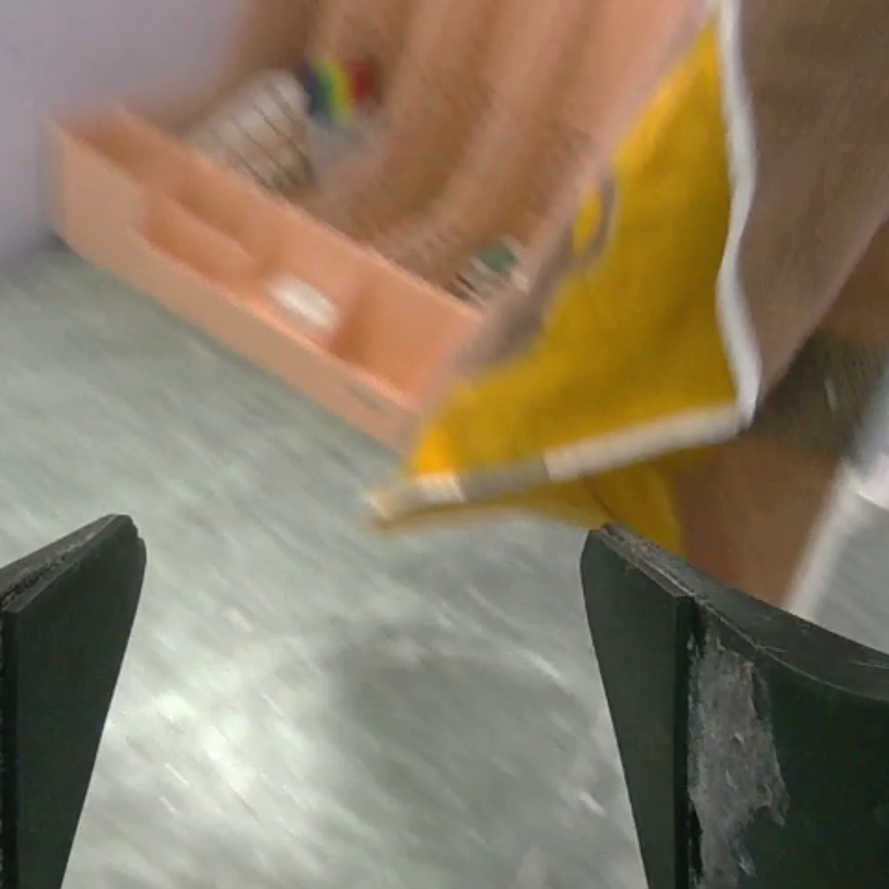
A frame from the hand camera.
(1) Please say if the cloth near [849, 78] is on the left or right of the tool. Answer in a sentence.
Solution: Relative to the gripper, the cloth is on the right.
(2) In the direction the gripper is pointing, how far off is the cloth (centimeters)? Roughly is fine. Answer in a sentence.
Solution: In the gripper's forward direction, the gap from the tips to the cloth measures 12cm.
